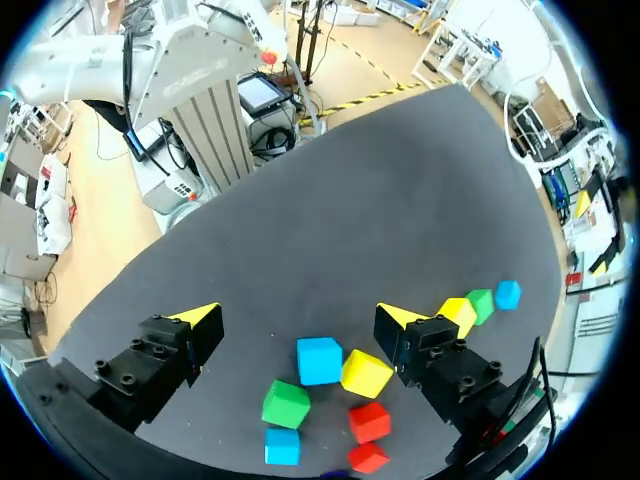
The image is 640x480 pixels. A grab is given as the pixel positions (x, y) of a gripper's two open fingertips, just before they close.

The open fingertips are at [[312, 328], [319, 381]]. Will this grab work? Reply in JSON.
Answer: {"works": true}

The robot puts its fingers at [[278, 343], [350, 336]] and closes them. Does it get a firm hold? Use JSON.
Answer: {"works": true}

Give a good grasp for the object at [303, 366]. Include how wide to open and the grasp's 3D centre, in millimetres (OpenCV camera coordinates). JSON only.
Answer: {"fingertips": [[287, 353], [342, 343]], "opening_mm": 46, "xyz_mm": [7, 94, 154]}

